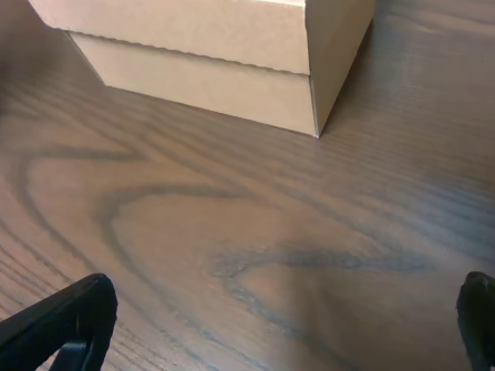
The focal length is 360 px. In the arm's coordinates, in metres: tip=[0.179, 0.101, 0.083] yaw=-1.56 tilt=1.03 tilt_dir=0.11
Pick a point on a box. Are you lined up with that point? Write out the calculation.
Box: at (231, 43)
Going straight down, the gripper lands at: (314, 350)
Gap right in the image ~ -0.030 m
Gap up in the image ~ 0.132 m
Image right, in the arm's axes = (cos(yaw), sin(yaw)) = (cos(-1.56), sin(-1.56)) = (0.011, -1.000)
Image up, in the arm's axes = (-sin(yaw), cos(yaw)) = (1.000, 0.011)
Move = gap right * image right + gap up * image up = -0.030 * (0.011, -1.000) + 0.132 * (1.000, 0.011) = (0.132, 0.031) m
Goal = tip + move = (0.179, 0.101) + (0.132, 0.031) = (0.311, 0.132) m
Length of the move = sqrt(0.132**2 + 0.031**2) = 0.136 m
Lined up (within 0.02 m)? 0.136 >= 0.02, so no
